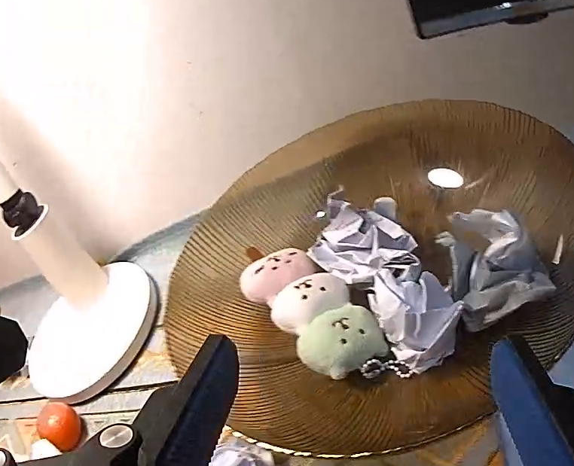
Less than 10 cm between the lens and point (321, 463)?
No

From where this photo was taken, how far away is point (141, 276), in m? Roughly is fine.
0.42 m

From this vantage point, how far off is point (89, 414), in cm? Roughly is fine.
35 cm

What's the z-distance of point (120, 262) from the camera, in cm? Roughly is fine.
46 cm

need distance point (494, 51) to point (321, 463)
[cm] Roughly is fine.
32 cm

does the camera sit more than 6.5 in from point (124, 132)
Yes

